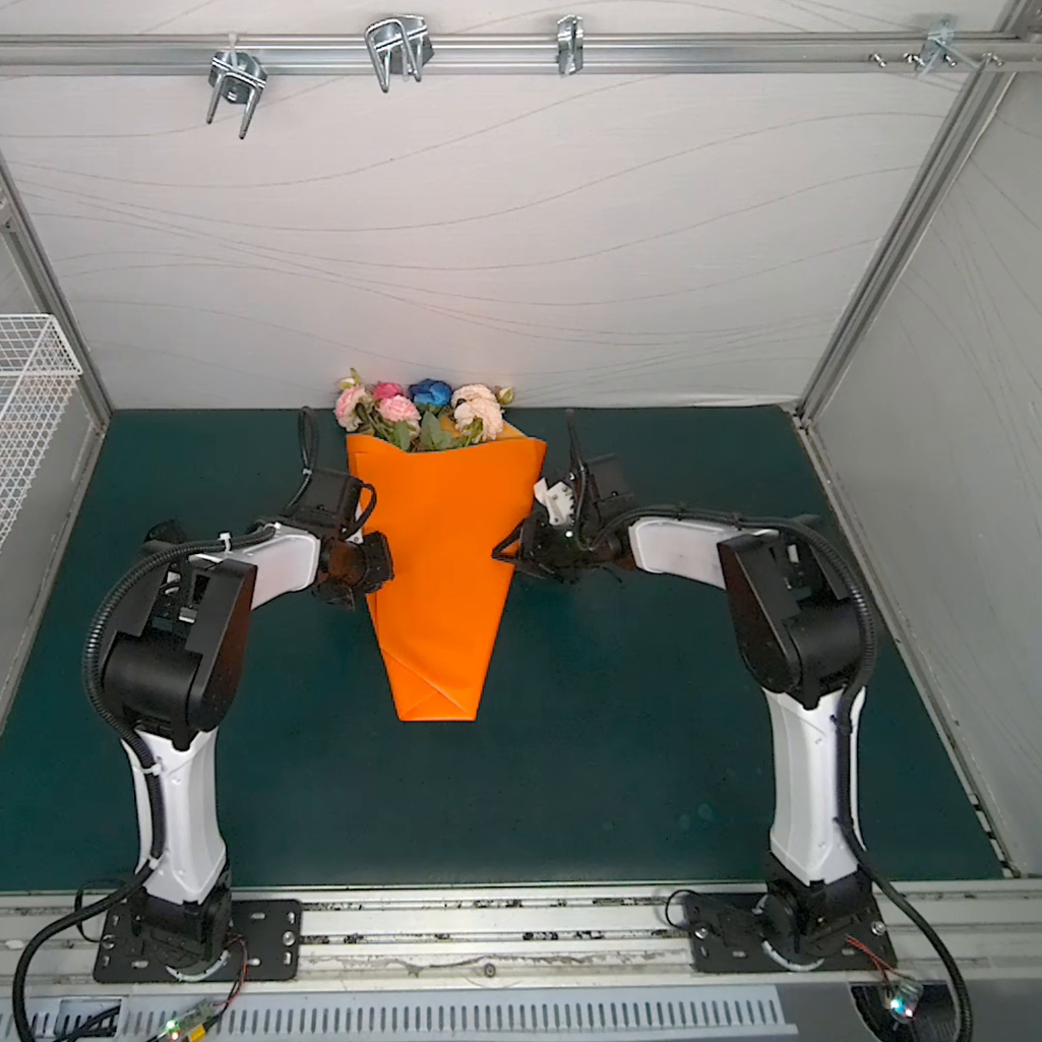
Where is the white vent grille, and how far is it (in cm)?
(186, 1023), 69.4 cm
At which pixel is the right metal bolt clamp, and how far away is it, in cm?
(938, 44), 78.4 cm
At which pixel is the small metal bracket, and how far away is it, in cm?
(569, 48), 80.4 cm
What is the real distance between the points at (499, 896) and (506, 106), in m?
0.895
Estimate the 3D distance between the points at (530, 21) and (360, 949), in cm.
99.9
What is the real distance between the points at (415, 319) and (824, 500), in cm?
68.8
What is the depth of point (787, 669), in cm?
56.9
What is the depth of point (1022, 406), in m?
0.839
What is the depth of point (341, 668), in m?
0.960
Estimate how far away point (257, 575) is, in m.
0.566
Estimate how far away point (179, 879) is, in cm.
62.4
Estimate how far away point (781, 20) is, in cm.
82.5
